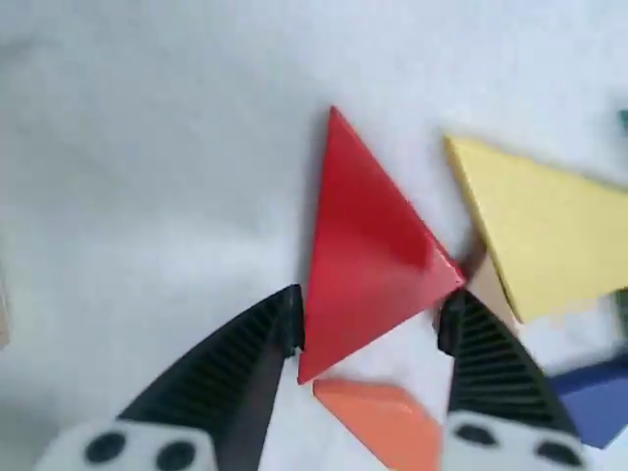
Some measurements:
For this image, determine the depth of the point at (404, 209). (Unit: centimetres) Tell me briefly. It's 12 cm away.
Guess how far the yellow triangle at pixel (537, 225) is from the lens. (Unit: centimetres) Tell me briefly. It's about 13 cm away.
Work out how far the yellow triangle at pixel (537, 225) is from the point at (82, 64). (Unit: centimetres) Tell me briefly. Close to 13 cm.
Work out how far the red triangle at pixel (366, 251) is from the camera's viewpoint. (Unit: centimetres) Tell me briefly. About 13 cm from the camera.
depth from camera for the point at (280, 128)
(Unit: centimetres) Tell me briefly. Depth: 13 cm.
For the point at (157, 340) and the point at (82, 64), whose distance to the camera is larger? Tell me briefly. My answer is the point at (157, 340).
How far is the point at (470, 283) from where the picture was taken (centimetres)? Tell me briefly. Around 14 cm.
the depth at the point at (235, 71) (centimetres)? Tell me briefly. The camera is 12 cm from the point at (235, 71).
